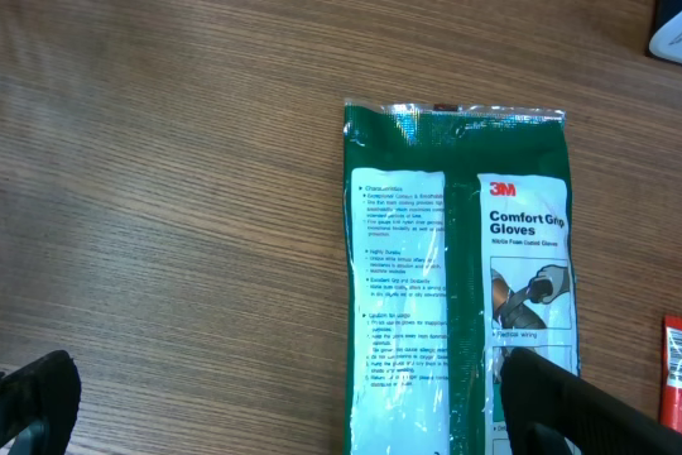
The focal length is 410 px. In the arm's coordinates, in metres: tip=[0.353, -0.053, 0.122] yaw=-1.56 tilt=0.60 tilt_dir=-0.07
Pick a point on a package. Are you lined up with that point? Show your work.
Package: pixel (459, 196)
Spot straight below the gripper: (277, 324)
Gap right in the image ≈ 0.101 m
Gap up in the image ≈ 0.071 m
Image right, in the arm's axes = (cos(yaw), sin(yaw)) = (cos(-1.56), sin(-1.56)) = (0.011, -1.000)
Image up, in the arm's axes = (-sin(yaw), cos(yaw)) = (1.000, 0.011)
Move = gap right · image right + gap up · image up = 0.101 · (0.011, -1.000) + 0.071 · (1.000, 0.011) = (0.072, -0.100) m
Target = tip + move = (0.353, -0.053) + (0.072, -0.100) = (0.425, -0.153) m
Distance to move = √(0.072² + (-0.100)²) = 0.123 m
Lined up (within 0.02 m)? 0.123 ≥ 0.02, so no
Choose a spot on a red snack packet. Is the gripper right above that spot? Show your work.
Red snack packet: pixel (677, 416)
Spot straight below the gripper: (277, 324)
Gap right in the image ≈ 0.224 m
Gap up in the image ≈ -0.050 m
Image right, in the arm's axes = (cos(yaw), sin(yaw)) = (cos(-1.56), sin(-1.56)) = (0.011, -1.000)
Image up, in the arm's axes = (-sin(yaw), cos(yaw)) = (1.000, 0.011)
Move = gap right · image right + gap up · image up = 0.224 · (0.011, -1.000) + (-0.050) · (1.000, 0.011) = (-0.048, -0.225) m
Target = tip + move = (0.353, -0.053) + (-0.048, -0.225) = (0.305, -0.278) m
Distance to move = √((-0.048)² + (-0.225)²) = 0.230 m
Lined up (within 0.02 m)? 0.230 ≥ 0.02, so no
